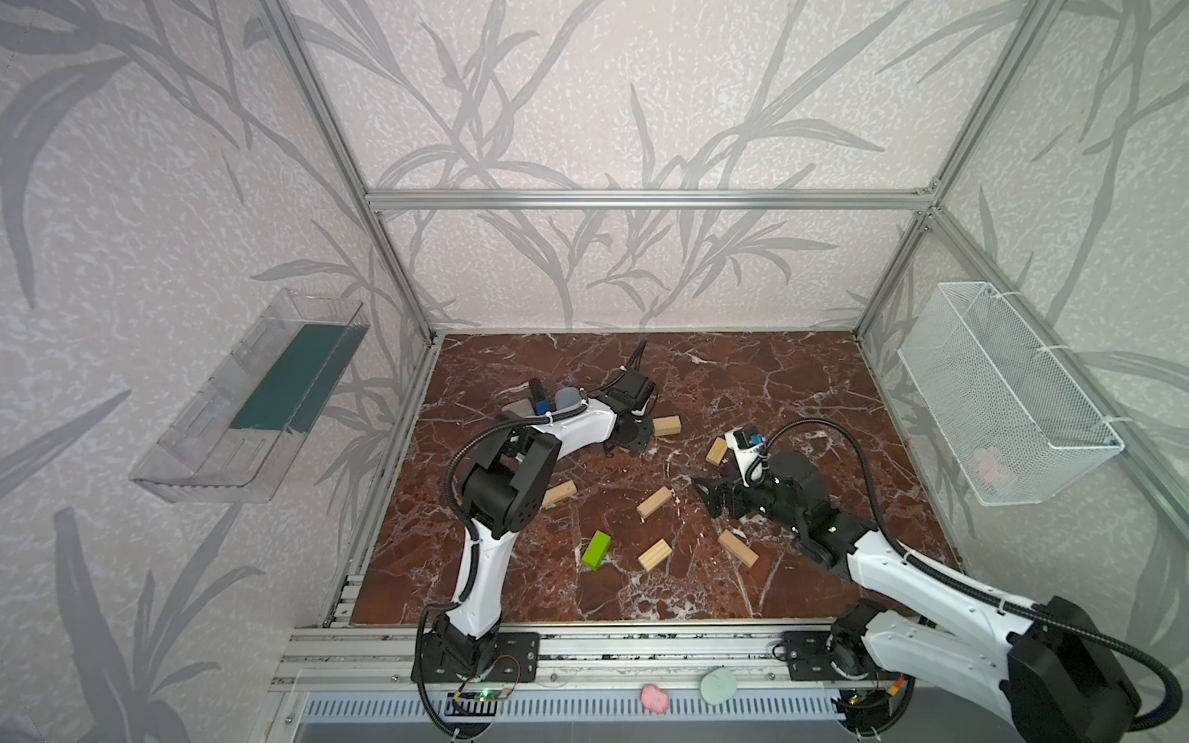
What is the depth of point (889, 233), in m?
1.06
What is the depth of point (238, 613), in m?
0.68
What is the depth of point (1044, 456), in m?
0.61
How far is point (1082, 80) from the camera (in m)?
0.68
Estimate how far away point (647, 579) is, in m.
0.84
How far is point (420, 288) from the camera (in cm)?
116.2
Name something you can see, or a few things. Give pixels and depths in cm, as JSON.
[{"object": "white wire basket", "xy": [1001, 430], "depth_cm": 80.3}, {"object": "aluminium cage frame", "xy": [1155, 443], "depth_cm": 58.7}, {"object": "green putty blob", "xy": [718, 685], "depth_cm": 70.7}, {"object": "green block", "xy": [597, 546], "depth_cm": 85.4}, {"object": "pink putty blob", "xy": [653, 698], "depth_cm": 69.6}, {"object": "green sheet in bin", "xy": [298, 384], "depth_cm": 65.1}]
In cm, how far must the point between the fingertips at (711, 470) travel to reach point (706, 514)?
12.9
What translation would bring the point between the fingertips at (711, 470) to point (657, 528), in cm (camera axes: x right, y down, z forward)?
-9.4, 12.6, 6.1
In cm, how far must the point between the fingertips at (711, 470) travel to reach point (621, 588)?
26.8
